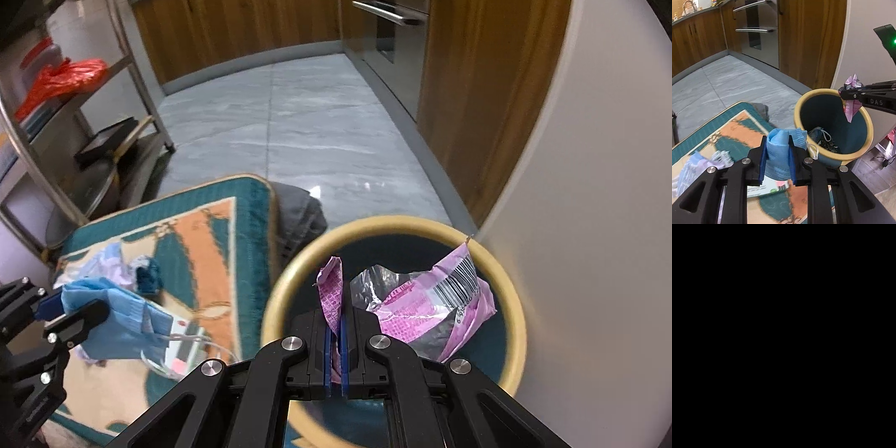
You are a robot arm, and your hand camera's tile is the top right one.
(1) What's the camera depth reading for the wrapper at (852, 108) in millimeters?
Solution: 181 mm
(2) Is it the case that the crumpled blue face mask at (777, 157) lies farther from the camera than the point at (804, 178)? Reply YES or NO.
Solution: YES
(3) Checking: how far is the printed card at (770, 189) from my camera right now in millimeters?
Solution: 190 mm
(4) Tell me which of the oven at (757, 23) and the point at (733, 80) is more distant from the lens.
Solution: the point at (733, 80)
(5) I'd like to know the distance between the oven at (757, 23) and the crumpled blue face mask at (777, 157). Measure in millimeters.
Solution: 888 mm
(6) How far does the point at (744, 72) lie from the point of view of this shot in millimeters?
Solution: 982 mm
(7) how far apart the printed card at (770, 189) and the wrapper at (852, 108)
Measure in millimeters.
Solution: 219 mm
